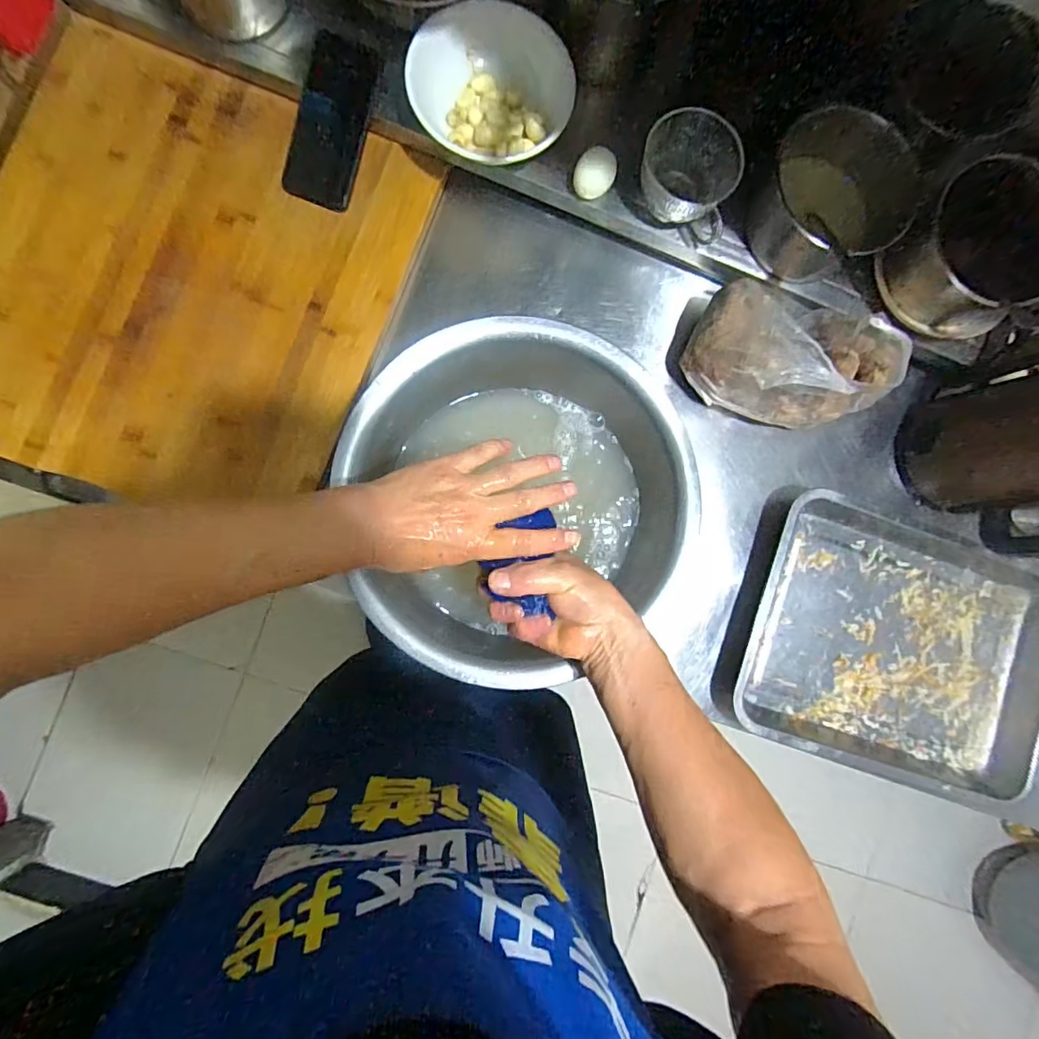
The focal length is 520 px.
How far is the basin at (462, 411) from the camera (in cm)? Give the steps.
Edges: (514, 316), (514, 691)
True size across the view: about 40.1 cm
Size in pixels = 691 - 316 = 375 px
Depth = focal length * true size / size in pixels = 520 * 40.1 / 375 = 55.6 cm
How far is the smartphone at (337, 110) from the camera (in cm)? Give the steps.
Edges: (351, 41), (312, 204)
True size across the view: about 18.8 cm
Size in pixels = sqrt((351 - 312)^2 + (204 - 41)^2) = 168 px
Depth = focal length * true size / size in pixels = 520 * 18.8 / 168 = 58.2 cm
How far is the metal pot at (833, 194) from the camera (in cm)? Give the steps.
Edges: (829, 104), (829, 274)
True size across the view: about 18.5 cm
Size in pixels = 274 - 104 = 170 px
Depth = focal length * true size / size in pixels = 520 * 18.5 / 170 = 56.6 cm
